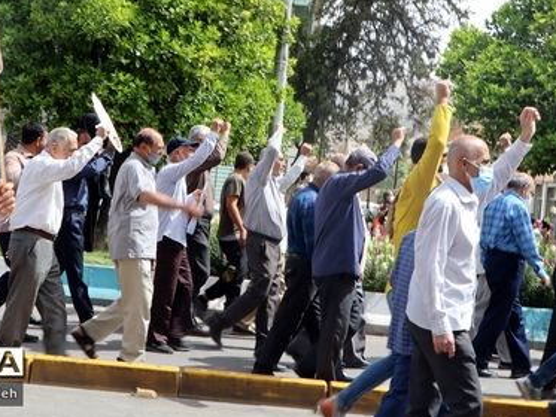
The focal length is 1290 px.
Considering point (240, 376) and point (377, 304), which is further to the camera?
point (377, 304)

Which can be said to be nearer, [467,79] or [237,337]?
[237,337]

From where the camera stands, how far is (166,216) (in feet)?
35.4

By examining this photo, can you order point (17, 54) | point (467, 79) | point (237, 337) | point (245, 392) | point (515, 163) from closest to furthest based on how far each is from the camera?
point (515, 163)
point (245, 392)
point (237, 337)
point (17, 54)
point (467, 79)

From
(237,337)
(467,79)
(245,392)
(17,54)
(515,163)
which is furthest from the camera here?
(467,79)

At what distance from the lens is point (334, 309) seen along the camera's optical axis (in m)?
8.84

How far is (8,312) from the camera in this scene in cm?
903

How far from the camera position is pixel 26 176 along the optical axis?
29.4ft

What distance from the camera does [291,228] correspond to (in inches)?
406

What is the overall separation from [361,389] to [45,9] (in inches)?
699

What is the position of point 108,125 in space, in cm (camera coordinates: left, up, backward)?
(116, 57, -883)

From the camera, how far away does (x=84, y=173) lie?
35.7 ft

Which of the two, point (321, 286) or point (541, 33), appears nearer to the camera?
point (321, 286)

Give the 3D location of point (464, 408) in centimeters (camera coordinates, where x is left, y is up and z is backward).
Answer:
(-85, -92, -592)

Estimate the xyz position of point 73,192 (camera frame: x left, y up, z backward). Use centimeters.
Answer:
(171, 13, -1081)

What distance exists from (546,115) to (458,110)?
7.42ft

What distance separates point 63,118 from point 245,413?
16368 millimetres

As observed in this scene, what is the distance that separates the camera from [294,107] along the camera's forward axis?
31.7 m

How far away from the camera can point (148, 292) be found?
9.62m

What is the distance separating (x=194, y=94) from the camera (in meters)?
24.2

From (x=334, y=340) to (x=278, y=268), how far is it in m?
2.57

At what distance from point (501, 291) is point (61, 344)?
3.67m

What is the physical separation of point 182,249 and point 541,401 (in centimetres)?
329
